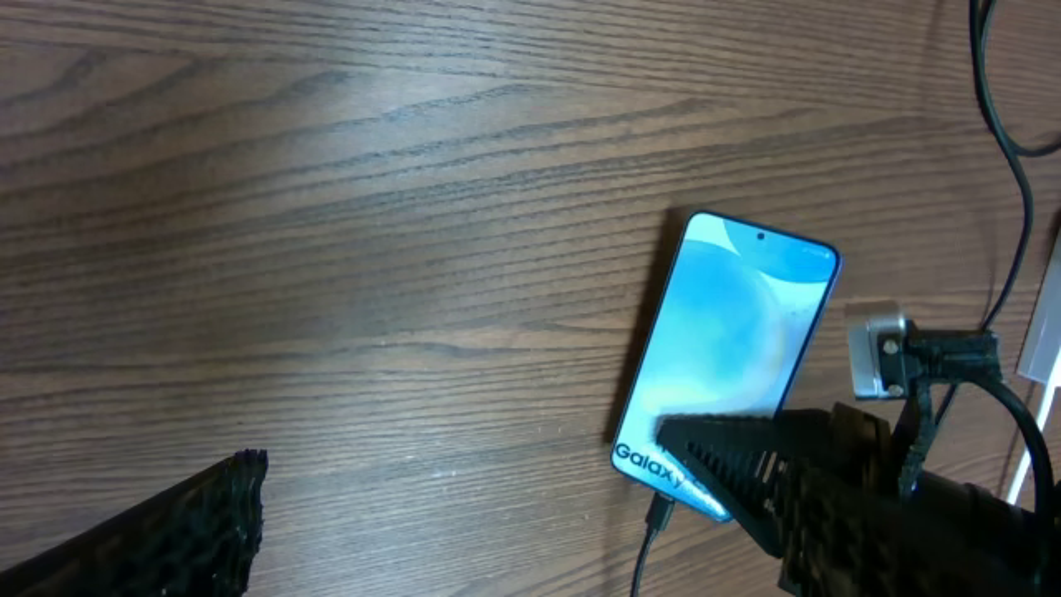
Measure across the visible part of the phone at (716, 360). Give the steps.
Real size ≈ 15.8 cm
Edge pixels: (662, 492), (770, 229)
Size in pixels = √((770 - 662)² + (492 - 229)²) = 284 px
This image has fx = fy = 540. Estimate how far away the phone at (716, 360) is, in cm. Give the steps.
Distance = focal length × real size / size in pixels = 540 × 15.8 / 284 = 30.0 cm
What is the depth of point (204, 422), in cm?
24.5
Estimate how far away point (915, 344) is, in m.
0.224
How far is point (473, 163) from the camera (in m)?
0.255
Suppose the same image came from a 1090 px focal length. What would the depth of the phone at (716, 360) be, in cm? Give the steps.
Distance = focal length × real size / size in pixels = 1090 × 15.8 / 284 = 60.6 cm
